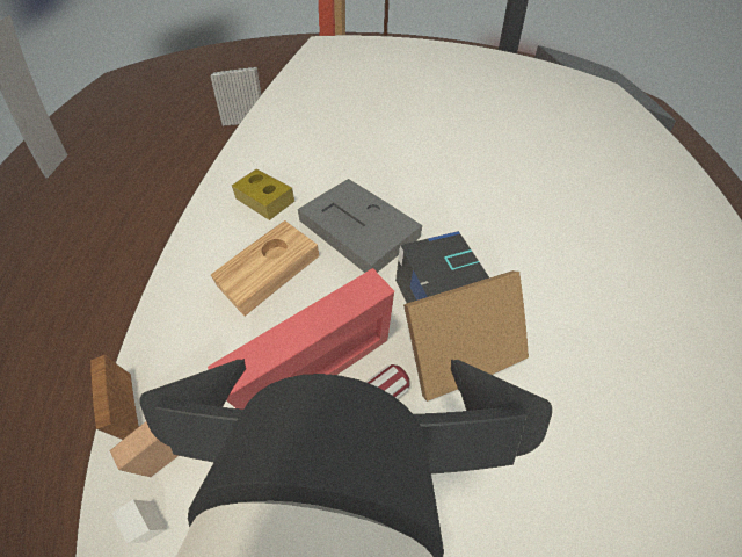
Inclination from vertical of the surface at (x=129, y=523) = 90°
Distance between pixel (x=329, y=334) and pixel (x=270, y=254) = 146 millimeters
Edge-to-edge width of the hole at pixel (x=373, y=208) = 13 millimeters
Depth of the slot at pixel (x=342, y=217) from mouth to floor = 4 millimeters
